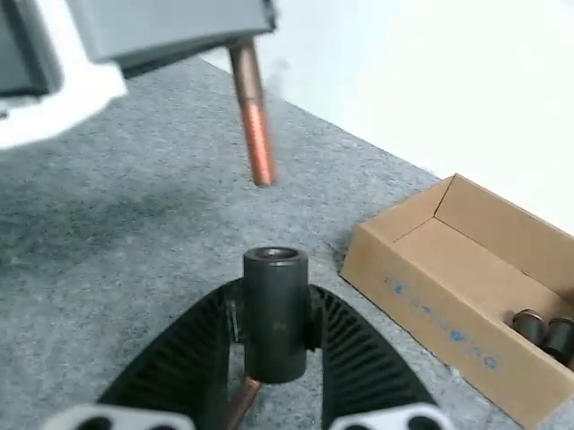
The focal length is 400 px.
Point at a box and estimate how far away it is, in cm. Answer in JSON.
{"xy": [455, 259], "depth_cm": 34.8}
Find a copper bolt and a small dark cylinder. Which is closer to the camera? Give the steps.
Copper bolt: pixel (244, 55), depth ≈ 13.7 cm
Small dark cylinder: pixel (275, 273), depth ≈ 11.0 cm
Comparison: 11.0 < 13.7
Closer: small dark cylinder
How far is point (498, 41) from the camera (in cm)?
39.5
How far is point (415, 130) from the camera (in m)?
0.48
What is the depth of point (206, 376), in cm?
8.7
